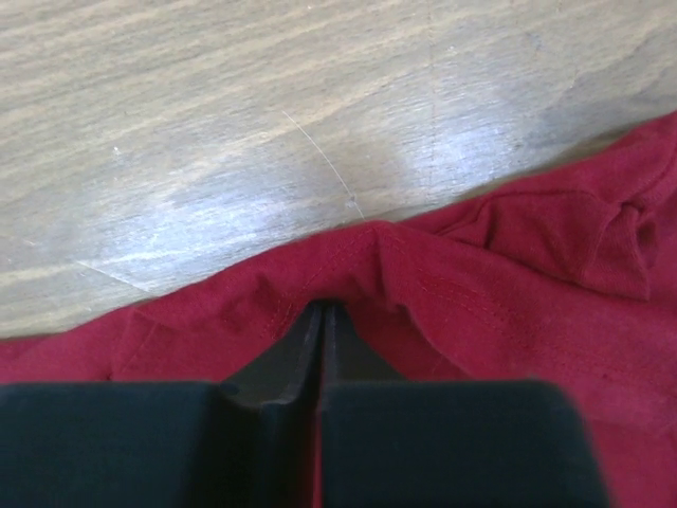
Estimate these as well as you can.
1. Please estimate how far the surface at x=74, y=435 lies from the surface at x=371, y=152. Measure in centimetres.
13.6 centimetres.
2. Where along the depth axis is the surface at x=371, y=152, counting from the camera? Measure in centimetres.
15.3 centimetres.
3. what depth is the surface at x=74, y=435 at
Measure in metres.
0.032 metres.
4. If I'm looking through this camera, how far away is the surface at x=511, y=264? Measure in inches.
5.5 inches.
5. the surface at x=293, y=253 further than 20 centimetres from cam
No.
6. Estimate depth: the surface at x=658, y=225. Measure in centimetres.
13.8 centimetres.
